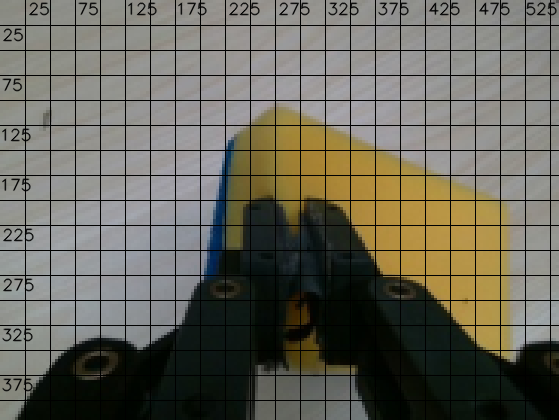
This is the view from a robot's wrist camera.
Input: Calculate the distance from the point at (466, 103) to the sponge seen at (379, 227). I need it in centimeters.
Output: 15.7
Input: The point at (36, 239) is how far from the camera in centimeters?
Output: 20.3
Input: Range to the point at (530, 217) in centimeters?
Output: 22.3
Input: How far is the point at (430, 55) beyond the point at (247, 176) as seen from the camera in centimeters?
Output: 12.6
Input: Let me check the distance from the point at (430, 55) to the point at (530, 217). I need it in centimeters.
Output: 12.5
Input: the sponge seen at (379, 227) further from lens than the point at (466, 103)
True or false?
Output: false
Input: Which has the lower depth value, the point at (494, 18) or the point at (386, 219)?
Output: point at (386, 219)
